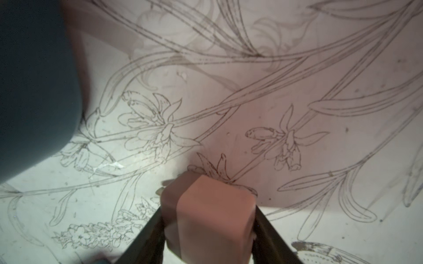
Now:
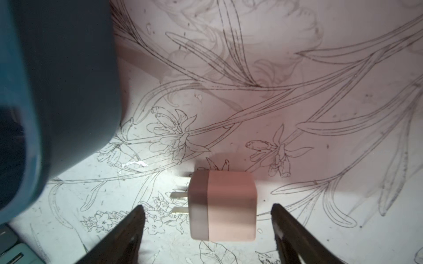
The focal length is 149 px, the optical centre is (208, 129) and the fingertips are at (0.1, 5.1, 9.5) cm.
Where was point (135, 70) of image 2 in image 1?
[94, 43]
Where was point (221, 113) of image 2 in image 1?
[212, 96]
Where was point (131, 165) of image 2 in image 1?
[104, 169]
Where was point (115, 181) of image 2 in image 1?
[87, 188]
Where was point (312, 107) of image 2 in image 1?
[328, 81]
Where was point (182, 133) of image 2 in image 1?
[164, 124]
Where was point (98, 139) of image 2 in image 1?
[53, 138]
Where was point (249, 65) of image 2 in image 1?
[247, 27]
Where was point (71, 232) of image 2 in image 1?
[42, 250]
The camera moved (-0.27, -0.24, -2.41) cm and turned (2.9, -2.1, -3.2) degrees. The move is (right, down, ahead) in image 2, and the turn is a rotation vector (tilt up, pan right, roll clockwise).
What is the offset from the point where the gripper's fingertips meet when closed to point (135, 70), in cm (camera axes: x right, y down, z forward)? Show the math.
In image 1: (94, 43)
Lens distortion: small
Without the rotation = (94, 43) rotated by (-2.9, 2.1, 3.2) degrees = (110, 49)
Shift in x = 110 - 135 = -25 px
Pixels from centre = 110 - 208 = -98 px
Depth = (focal length · move right - pixels from centre · move ahead) / shift = (149 · (-0.27) - (-98) · (-2.41)) / (-25) = (-40.23 - 236.18) / (-25) = -276.41 / (-25) = 11.1 cm
Right of the camera ≈ -5.4 cm
Down from the camera ≈ -4.1 cm
From the fingertips = (right, down, depth) - fingertips = (-5.4, -4.1, 11.1) - (0.1, 5.1, 9.5) = (-5.5, -9.2, 1.6) cm
Between the fingers? no
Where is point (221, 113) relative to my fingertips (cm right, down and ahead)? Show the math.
In image 1: (212, 96)
Lens distortion: small
Without the rotation = (212, 96) rotated by (-2.9, 2.1, 3.2) degrees = (219, 104)
Shift in y = 104 - 113 = -9 px, too small to triangulate
Estimated depth ≈ 10.9 cm
Right of the camera = (x - centre x) · depth / focal length = (221 - 208) · 10.9 / 149 = 1.0 cm
Down from the camera = (y - centre y) · depth / focal length = (113 - 129) · 10.9 / 149 = -1.2 cm
From the fingertips = (right, down, depth) - fingertips = (1.0, -1.2, 10.9) - (0.1, 5.1, 9.5) = (0.9, -6.3, 1.4) cm
Between the fingers? no
